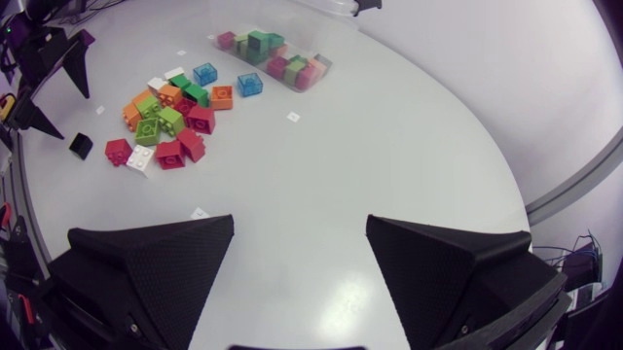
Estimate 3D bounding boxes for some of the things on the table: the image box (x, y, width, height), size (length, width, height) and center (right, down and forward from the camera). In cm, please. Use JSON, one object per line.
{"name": "blue translucent toy block", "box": [238, 73, 25, 24], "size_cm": [4.0, 3.4, 2.4], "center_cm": [-9.8, -14.0, 31.9]}

